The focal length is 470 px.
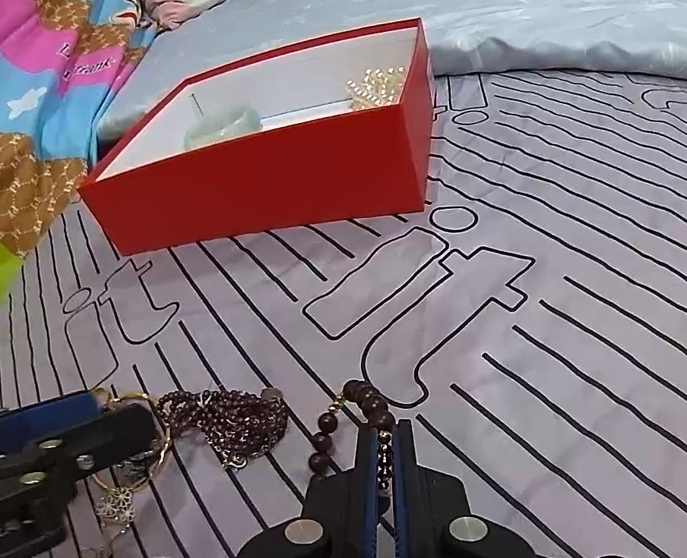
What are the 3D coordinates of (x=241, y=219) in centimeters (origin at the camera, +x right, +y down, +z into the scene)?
(-6.3, -3.7, 28.5)

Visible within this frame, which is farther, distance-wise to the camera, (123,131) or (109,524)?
(123,131)

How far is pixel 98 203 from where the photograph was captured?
293 mm

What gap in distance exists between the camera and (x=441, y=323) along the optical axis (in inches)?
8.00

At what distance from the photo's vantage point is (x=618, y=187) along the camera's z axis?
0.748 feet

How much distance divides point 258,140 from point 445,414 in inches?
6.49

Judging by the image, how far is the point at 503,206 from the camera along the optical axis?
0.243 m

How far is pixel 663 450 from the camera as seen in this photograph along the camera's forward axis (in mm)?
132

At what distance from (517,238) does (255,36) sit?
48.1 cm

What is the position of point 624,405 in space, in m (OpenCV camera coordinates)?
(0.104, 0.046, 0.149)

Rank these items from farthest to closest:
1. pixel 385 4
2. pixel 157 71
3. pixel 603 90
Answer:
1. pixel 157 71
2. pixel 385 4
3. pixel 603 90

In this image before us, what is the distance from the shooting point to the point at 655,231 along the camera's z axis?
7.84 inches

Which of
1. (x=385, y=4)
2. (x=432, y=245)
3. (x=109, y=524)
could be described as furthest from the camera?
(x=385, y=4)

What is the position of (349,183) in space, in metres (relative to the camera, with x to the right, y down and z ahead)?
(0.003, -0.052, 0.252)

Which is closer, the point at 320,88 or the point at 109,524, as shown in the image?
the point at 109,524

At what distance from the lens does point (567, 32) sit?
33.7 cm

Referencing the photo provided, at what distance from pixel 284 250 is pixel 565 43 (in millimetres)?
286

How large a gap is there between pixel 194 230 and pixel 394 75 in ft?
0.653

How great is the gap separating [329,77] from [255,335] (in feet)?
0.850

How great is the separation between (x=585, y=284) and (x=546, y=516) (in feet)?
0.349

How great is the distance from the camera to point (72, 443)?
130 mm

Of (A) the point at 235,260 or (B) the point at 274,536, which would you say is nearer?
(B) the point at 274,536

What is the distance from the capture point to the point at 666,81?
30.5 cm
